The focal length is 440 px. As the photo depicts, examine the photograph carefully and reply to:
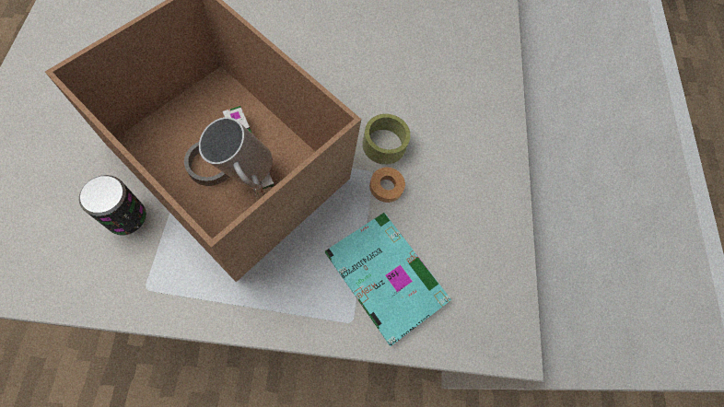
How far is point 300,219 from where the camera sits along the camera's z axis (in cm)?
83.5

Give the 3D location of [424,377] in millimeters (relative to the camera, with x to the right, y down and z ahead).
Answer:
(200, 561, 1445)

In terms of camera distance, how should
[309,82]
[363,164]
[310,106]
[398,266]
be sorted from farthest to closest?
[363,164] → [398,266] → [310,106] → [309,82]

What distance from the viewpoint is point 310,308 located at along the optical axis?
0.795 metres

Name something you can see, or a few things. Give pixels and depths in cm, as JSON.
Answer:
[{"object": "book", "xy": [387, 278], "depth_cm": 82.1}, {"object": "can", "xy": [112, 204], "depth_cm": 71.6}]

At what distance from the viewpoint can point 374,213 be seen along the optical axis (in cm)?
88.0

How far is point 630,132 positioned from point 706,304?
10.65 inches

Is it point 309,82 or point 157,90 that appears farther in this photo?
point 157,90

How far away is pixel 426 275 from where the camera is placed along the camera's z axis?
83.2 cm

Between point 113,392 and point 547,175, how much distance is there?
4.455ft

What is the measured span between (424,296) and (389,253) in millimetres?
101

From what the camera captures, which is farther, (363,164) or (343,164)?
(363,164)

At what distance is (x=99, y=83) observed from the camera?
2.472 feet

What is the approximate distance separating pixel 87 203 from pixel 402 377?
3.558 ft

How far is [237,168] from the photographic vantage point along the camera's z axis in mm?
725

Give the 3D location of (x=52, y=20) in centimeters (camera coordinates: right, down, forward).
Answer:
(-70.2, -41.4, 97.4)

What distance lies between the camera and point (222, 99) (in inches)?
36.90

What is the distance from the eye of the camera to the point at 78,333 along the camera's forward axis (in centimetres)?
137.7
